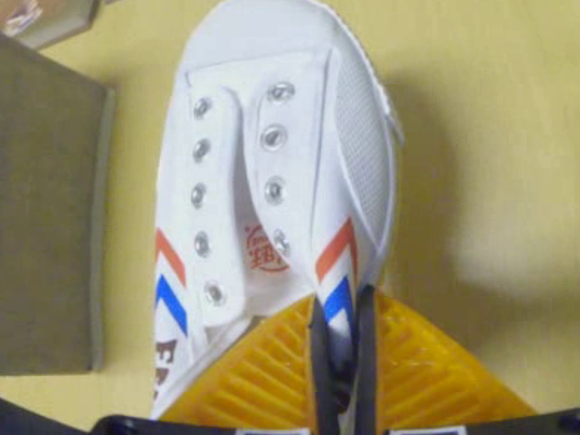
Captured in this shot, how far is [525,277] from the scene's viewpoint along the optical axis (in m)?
0.248

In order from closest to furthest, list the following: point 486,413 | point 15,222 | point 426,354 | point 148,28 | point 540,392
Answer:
point 486,413, point 426,354, point 540,392, point 15,222, point 148,28

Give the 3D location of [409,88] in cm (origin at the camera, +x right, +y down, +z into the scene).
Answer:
(7.6, -9.3, 29.2)

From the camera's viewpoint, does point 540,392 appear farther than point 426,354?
Yes

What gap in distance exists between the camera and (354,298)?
0.450 feet

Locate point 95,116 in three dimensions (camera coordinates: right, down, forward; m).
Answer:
(-0.169, -0.091, 0.385)

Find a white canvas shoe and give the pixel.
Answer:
[278, 156]

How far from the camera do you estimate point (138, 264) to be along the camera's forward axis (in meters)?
0.357

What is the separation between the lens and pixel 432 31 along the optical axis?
29.0cm

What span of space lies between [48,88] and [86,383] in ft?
0.893

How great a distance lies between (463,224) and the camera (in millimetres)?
267

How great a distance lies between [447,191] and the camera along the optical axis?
27.4 centimetres

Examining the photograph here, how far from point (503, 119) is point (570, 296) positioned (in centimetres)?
12.7

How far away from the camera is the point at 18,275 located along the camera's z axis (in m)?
0.299

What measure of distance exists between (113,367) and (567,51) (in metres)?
0.416

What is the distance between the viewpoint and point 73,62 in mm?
437

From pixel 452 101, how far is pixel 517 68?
4.8 centimetres

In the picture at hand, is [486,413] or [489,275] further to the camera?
[489,275]
